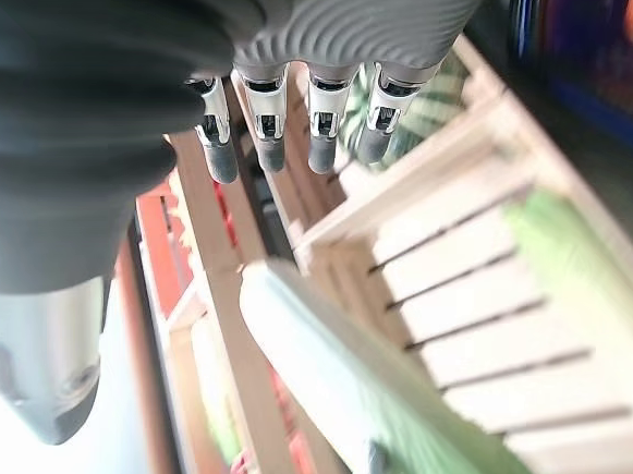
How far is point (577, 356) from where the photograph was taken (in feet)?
1.546

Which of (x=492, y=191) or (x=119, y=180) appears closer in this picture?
(x=119, y=180)

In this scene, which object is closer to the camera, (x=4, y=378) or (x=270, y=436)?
(x=4, y=378)

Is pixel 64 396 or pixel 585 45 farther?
pixel 585 45

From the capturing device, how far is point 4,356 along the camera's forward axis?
0.197ft

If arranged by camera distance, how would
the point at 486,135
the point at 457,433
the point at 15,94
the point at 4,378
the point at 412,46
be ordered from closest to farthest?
the point at 15,94, the point at 4,378, the point at 412,46, the point at 457,433, the point at 486,135

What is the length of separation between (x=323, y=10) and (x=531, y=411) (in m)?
0.611

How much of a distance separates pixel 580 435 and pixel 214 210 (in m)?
0.651

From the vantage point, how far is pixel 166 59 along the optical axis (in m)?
0.053

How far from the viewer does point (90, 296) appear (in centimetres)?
6.5

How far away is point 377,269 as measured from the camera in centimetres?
69.7

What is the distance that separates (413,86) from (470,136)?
0.364 m

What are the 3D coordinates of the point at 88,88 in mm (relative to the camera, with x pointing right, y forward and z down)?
(-31, 46, -20)

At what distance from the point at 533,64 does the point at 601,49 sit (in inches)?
3.29

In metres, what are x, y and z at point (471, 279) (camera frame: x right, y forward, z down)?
(0.252, 0.573, 0.070)

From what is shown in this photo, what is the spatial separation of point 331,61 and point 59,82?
0.213ft

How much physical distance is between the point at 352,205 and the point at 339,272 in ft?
0.504

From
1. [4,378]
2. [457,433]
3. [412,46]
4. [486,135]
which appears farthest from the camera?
[486,135]

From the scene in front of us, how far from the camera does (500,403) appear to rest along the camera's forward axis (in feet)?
1.741

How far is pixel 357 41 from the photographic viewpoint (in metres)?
0.084

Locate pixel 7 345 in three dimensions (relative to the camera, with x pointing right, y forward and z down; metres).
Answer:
(-0.056, 0.059, 0.020)

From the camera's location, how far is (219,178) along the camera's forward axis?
16.6 centimetres

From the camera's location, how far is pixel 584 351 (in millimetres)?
467
